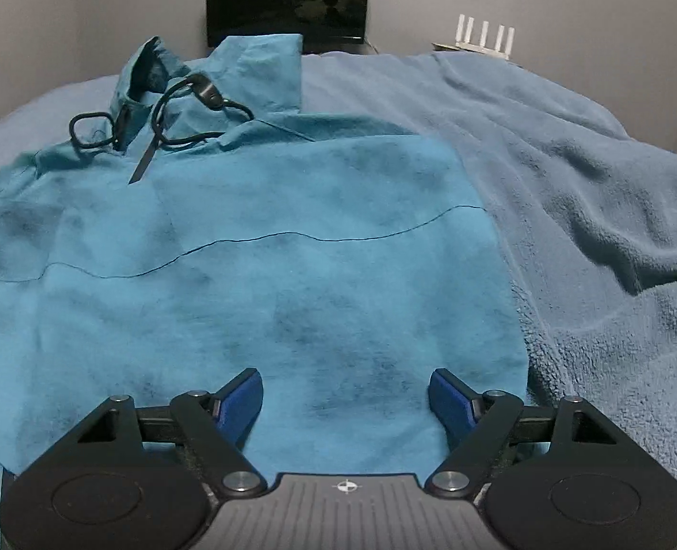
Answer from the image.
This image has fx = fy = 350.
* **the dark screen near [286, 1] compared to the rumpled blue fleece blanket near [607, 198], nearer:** The rumpled blue fleece blanket.
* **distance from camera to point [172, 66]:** 38.1 centimeters.
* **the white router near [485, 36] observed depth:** 138.0 centimeters.
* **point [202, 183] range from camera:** 27.6 centimeters.
